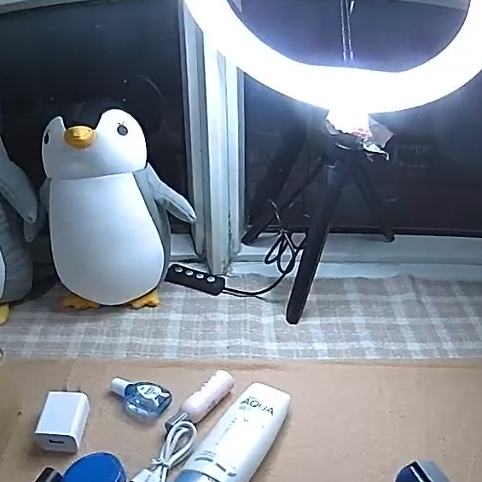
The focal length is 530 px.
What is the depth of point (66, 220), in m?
0.513
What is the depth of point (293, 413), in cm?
43.1
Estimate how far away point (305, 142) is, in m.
0.516
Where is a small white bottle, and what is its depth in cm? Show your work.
Location: (235, 446)
Edge pixels: (204, 438), (252, 474)
Size in pixels = sqrt((252 - 204)**2 + (474 - 438)**2) = 60 px
Physical size ~ 4.4 cm
Depth = focal length * physical size / size in pixels = 530 * 4.4 / 60 = 38.9 cm
